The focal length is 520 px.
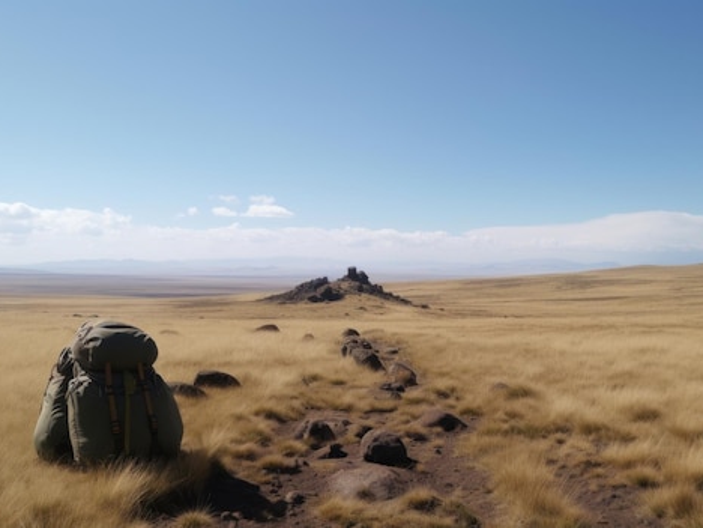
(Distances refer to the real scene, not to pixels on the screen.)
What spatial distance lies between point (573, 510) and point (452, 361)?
38.4 feet

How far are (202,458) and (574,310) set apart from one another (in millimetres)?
58982

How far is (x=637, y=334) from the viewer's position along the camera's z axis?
1023 inches

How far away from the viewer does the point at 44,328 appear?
31577 mm

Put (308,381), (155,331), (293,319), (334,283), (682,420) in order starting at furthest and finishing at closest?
(334,283) > (293,319) > (155,331) > (308,381) > (682,420)

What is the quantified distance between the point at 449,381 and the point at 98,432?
365 inches

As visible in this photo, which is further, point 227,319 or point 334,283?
point 334,283

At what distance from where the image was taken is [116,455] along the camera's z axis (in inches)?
257

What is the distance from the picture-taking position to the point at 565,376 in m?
13.6

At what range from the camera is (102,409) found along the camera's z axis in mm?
6523

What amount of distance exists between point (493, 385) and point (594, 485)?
18.6 ft

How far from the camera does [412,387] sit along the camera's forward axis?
1344cm

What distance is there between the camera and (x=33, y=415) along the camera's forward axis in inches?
363

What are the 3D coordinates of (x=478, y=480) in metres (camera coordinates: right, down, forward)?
(1.71, 2.91, 6.80)

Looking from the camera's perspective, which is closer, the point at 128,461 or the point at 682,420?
the point at 128,461

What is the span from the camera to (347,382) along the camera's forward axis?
14030 mm

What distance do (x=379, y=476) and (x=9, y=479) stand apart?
13.8 ft

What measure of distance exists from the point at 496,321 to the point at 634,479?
1409 inches

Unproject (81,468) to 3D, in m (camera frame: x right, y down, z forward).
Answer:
(-3.22, 2.46, 6.43)

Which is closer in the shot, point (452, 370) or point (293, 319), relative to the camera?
point (452, 370)

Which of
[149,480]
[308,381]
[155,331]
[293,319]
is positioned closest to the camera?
[149,480]

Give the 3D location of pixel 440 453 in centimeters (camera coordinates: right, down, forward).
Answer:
(142, 300, 806)

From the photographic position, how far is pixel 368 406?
11.1 metres
